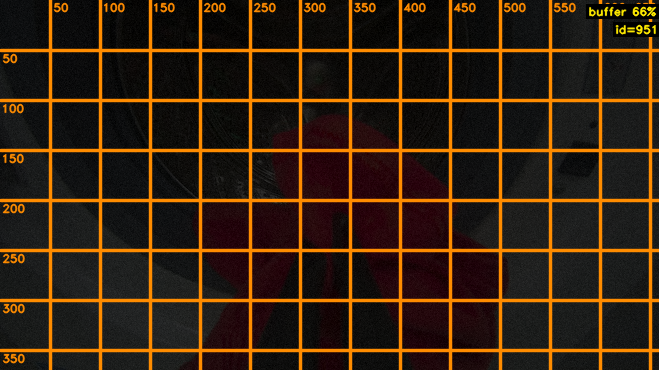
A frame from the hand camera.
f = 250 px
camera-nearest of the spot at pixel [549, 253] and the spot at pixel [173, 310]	The spot at pixel [549, 253].
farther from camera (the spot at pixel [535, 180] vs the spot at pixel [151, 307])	The spot at pixel [151, 307].
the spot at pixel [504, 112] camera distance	0.134 m.
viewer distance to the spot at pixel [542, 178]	0.151 m.
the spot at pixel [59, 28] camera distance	0.151 m.
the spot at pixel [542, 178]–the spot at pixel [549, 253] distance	0.056 m.
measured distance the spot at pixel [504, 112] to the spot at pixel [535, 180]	0.053 m.
